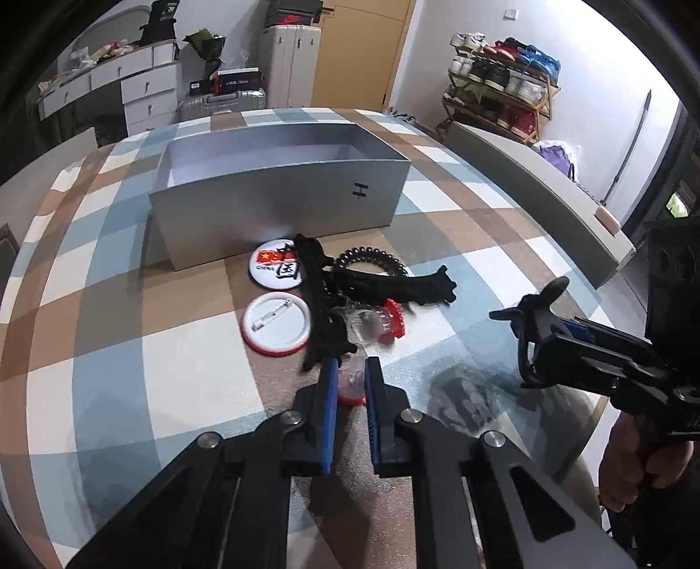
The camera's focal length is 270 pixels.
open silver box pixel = (280,196)
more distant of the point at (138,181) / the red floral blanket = Not in frame
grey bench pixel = (547,183)
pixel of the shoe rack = (503,100)
